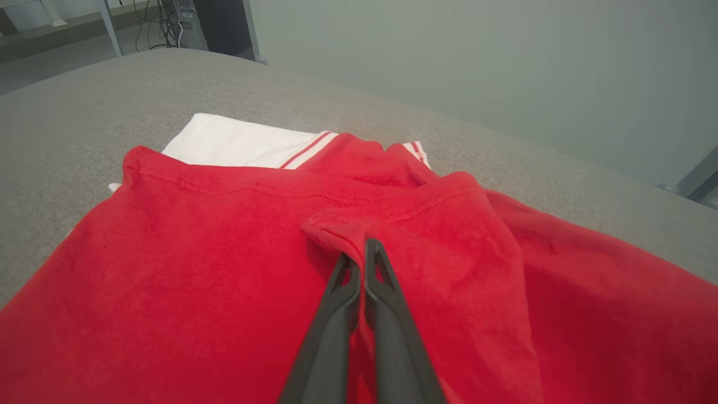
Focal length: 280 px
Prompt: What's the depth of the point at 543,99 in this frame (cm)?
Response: 46.5

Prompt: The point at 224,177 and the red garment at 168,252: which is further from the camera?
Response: point at 224,177

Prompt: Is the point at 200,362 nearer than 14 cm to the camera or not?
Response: yes

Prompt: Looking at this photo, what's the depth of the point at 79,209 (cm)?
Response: 17.6

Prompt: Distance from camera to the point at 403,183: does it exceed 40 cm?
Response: no

